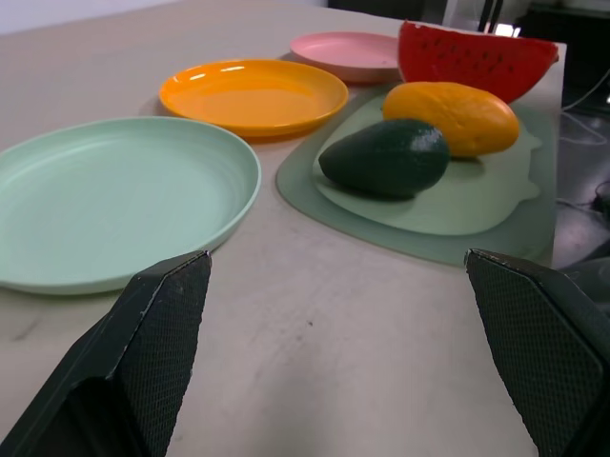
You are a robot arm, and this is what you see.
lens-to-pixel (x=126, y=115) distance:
14 in
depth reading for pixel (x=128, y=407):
2 in
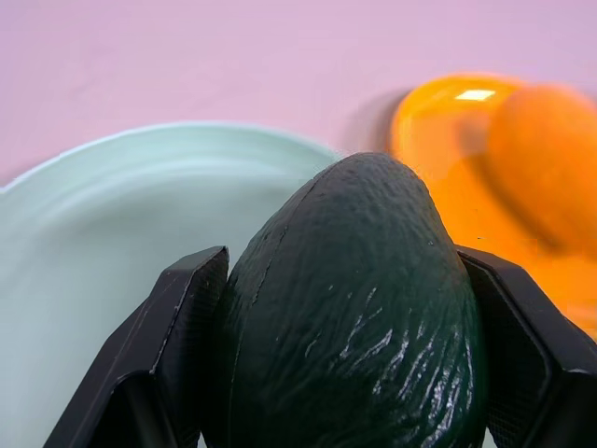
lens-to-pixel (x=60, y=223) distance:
6 in
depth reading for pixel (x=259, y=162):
7 in
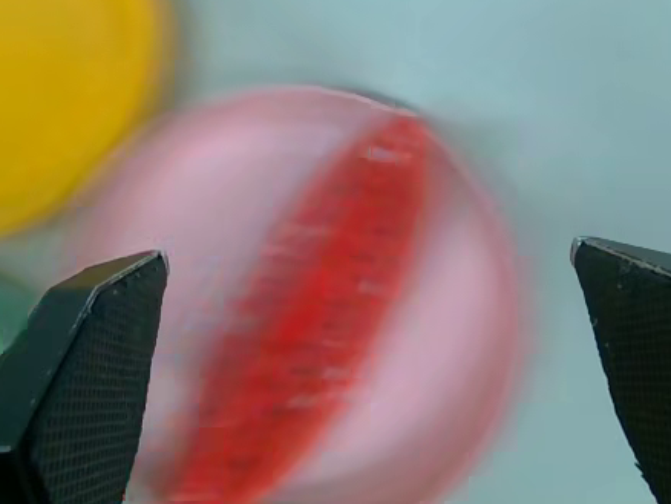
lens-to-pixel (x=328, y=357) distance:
9 in
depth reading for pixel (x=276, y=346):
9 in
